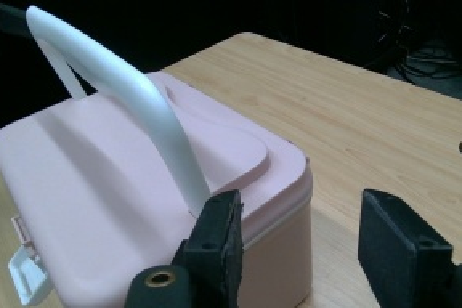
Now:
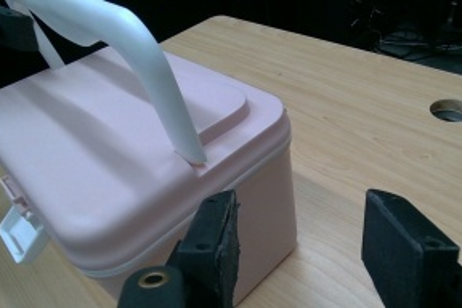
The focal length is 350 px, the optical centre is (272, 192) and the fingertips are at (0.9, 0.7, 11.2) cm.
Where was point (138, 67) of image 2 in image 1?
[152, 133]
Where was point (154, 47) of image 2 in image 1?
[168, 114]
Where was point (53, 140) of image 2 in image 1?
[67, 184]
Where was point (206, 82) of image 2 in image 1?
[226, 127]
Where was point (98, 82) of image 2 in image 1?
[119, 120]
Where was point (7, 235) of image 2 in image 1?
[16, 271]
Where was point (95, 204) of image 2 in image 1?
[102, 267]
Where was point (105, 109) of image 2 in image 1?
[122, 153]
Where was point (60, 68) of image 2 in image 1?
[81, 98]
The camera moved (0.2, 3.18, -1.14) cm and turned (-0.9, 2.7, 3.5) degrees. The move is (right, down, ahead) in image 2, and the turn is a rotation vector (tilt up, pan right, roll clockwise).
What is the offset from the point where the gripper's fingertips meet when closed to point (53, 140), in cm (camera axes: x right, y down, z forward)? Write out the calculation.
Match in image 1: (67, 184)
Lens distortion: small
With the camera's turn undone = (67, 184) rotated by (0.9, -2.7, -3.5) degrees = (44, 192)
Parallax in y = 192 - 140 = 52 px
Pixels from centre = 192 - 192 = 0 px
Depth = (focal length · move down - pixels from centre · move ahead) / parallax = (350 · 3.18 - 0 · (-1.14)) / 52 = (1113 - 0) / 52 = 1113 / 52 = 21.4 cm
Right of the camera = (x - centre x) · depth / focal length = (53 - 272) · 21.4 / 350 = -13.4 cm
Down from the camera = (y - centre y) · depth / focal length = (140 - 192) · 21.4 / 350 = -3.2 cm
Offset = (right, down, depth) - fingertips = (-13.4, -3.2, 21.4) - (0.9, 0.7, 11.2) = (-14.3, -3.9, 10.2) cm
If I closed now, would that point be between the fingertips? no
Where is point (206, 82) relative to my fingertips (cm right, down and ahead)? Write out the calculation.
Match in image 1: (226, 127)
Lens distortion: small
With the camera's turn undone = (226, 127) rotated by (0.9, -2.7, -3.5) degrees = (205, 124)
Parallax in y = 124 - 82 = 42 px
Pixels from centre = 124 - 192 = -68 px
Depth = (focal length · move down - pixels from centre · move ahead) / parallax = (350 · 3.18 - (-68) · (-1.14)) / 42 = (1113 - 77.52) / 42 = 1035.48 / 42 = 24.7 cm
Right of the camera = (x - centre x) · depth / focal length = (206 - 272) · 24.7 / 350 = -4.7 cm
Down from the camera = (y - centre y) · depth / focal length = (82 - 192) · 24.7 / 350 = -7.8 cm
Offset = (right, down, depth) - fingertips = (-4.7, -7.8, 24.7) - (0.9, 0.7, 11.2) = (-5.6, -8.5, 13.5) cm
If I closed now, would that point be between the fingertips? no
